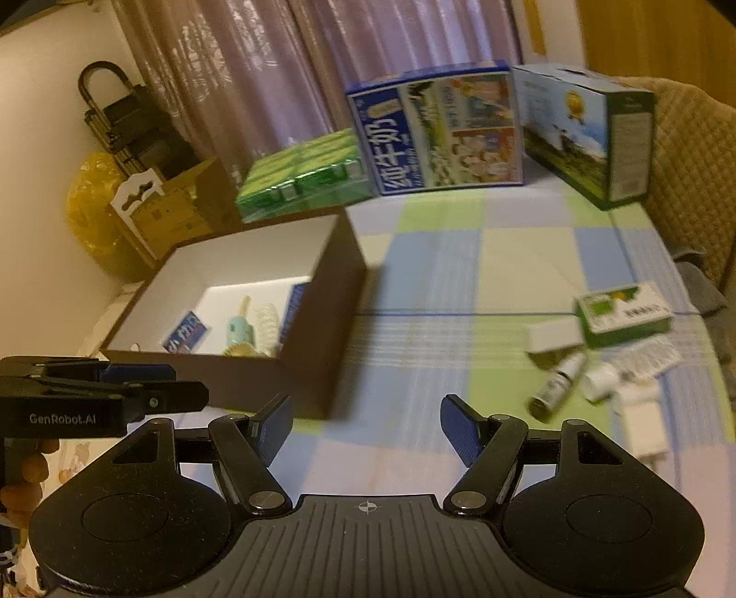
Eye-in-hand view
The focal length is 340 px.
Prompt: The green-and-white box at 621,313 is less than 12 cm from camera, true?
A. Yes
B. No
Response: B.

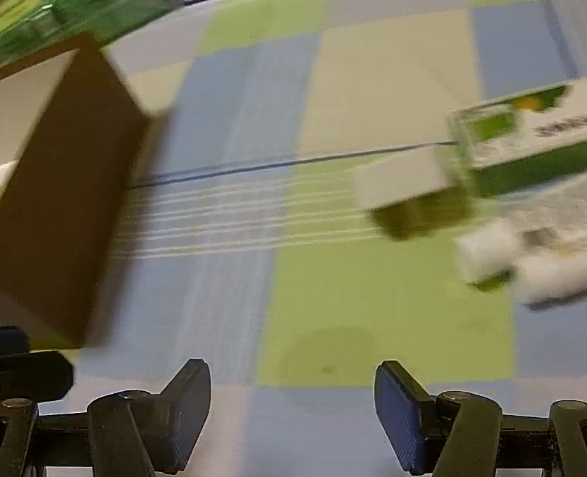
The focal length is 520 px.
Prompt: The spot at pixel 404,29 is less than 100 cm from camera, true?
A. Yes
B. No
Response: A.

